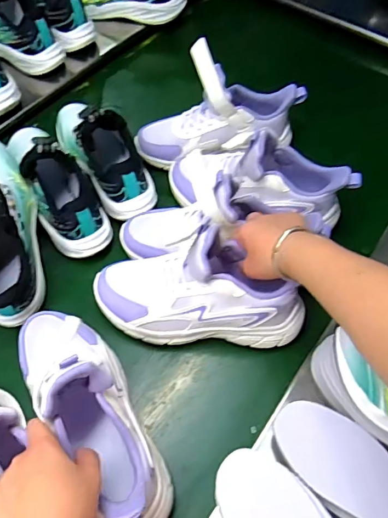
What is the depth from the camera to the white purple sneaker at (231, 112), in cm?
59.9
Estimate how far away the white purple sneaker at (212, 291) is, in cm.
47.0
